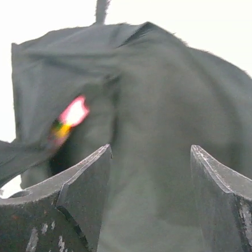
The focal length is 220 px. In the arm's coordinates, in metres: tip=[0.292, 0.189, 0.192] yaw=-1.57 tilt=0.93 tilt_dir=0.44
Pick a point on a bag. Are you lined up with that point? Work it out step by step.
Bag: at (163, 98)
Where the gripper would land if it went straight down: (205, 133)
Offset right in the picture ~ -0.050 m
Offset up in the picture ~ 0.041 m
Picture right, in the arm's axes = (cos(yaw), sin(yaw)) = (cos(-1.57), sin(-1.57)) = (0.001, -1.000)
Picture up, in the arm's axes = (-sin(yaw), cos(yaw)) = (1.000, 0.001)
Move = offset right * picture right + offset up * picture up = -0.050 * (0.001, -1.000) + 0.041 * (1.000, 0.001) = (0.041, 0.050) m
Goal = tip + move = (0.292, 0.189) + (0.041, 0.050) = (0.333, 0.239) m
Length of the move = sqrt(0.041**2 + 0.050**2) = 0.065 m
Lined up (within 0.02 m)? 0.065 >= 0.02, so no
